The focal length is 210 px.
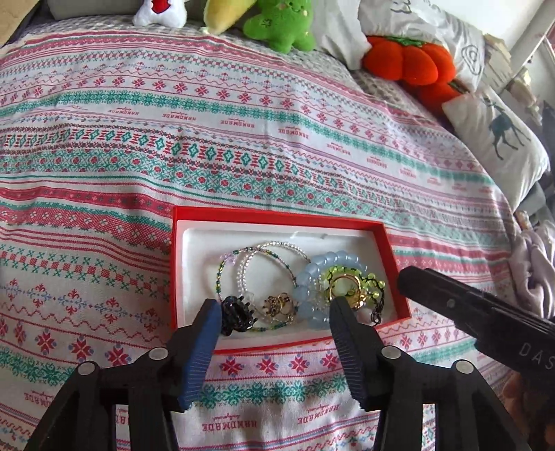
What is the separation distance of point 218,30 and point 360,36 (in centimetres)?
41.7

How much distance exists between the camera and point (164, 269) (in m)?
0.189

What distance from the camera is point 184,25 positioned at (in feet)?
1.243

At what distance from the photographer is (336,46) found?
0.559m

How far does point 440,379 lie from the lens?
59mm

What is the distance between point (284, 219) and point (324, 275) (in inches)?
2.09

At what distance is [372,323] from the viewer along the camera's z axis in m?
0.177

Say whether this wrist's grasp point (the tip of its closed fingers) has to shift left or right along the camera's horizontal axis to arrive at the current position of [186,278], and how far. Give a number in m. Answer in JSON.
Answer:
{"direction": "left", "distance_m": 0.060}

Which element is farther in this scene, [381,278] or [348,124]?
[348,124]

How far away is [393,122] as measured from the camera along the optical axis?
41.0cm

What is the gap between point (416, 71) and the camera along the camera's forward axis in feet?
1.869

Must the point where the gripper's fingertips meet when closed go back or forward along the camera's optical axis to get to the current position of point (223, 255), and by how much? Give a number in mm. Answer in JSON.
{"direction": "forward", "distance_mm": 44}

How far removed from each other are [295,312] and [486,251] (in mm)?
442

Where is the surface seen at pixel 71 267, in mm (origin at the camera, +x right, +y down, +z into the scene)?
(-151, 25, 140)

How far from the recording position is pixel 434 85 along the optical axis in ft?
2.028

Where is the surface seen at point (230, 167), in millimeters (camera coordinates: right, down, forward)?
(-47, -66, 245)

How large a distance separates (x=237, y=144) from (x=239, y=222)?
0.387 ft

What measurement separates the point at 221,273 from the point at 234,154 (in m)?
0.136

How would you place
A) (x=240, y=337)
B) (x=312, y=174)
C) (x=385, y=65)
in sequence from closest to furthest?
(x=240, y=337), (x=312, y=174), (x=385, y=65)

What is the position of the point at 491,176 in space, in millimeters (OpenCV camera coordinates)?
(654, -173, 554)

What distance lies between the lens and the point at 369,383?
6.5 centimetres

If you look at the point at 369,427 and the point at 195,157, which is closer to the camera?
the point at 369,427

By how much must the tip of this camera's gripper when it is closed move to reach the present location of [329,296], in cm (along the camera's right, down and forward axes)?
(3.9, 1.3, 5.6)

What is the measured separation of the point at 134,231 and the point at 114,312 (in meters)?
0.069

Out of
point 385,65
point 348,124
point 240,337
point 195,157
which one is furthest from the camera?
point 385,65

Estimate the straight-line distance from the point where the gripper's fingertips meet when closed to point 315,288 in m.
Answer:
0.062
